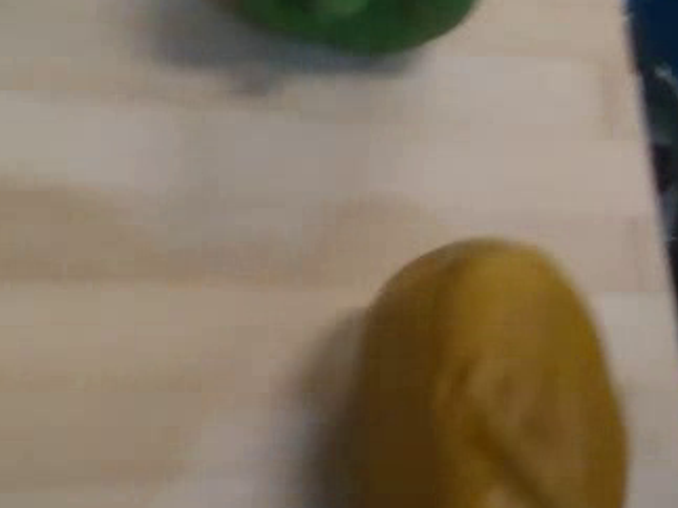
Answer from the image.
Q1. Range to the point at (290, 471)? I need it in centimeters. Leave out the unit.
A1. 29.9

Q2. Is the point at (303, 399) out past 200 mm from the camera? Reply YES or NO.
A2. YES

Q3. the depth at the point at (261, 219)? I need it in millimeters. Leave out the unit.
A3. 323

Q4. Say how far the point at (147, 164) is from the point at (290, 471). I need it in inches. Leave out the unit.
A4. 3.3

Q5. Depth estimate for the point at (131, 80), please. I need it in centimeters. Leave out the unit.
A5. 32.7

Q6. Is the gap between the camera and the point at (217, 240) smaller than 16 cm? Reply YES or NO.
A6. NO

